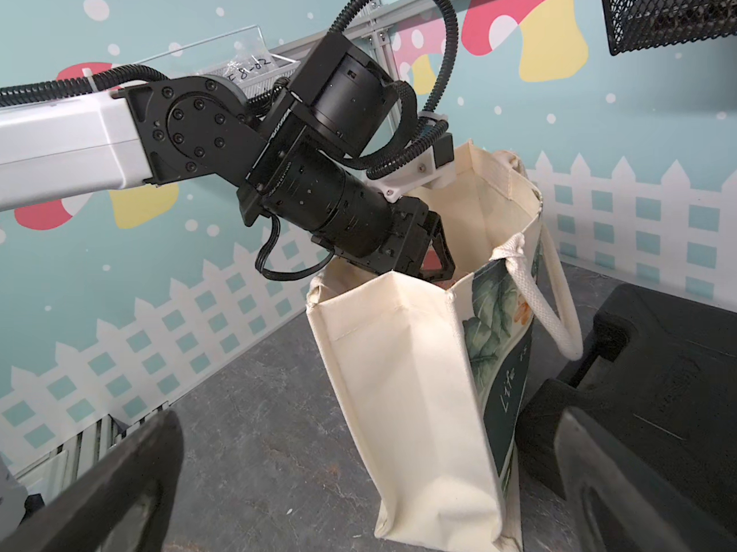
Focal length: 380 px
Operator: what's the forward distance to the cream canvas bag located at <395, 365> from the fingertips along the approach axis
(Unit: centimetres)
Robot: approximately 15.3 centimetres
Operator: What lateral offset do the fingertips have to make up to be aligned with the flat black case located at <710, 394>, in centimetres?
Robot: 28.4 centimetres right
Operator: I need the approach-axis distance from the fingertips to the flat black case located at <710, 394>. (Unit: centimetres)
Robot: approximately 16.8 centimetres
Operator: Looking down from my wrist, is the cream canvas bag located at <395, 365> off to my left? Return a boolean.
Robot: false
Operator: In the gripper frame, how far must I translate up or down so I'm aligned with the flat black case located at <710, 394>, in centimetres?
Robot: 17.7 centimetres down
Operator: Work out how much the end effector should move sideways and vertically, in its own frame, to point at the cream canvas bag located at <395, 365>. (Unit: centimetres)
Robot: 1.7 centimetres right and 13.3 centimetres down
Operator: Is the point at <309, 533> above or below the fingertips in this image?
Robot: below
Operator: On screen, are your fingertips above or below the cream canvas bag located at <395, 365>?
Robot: below
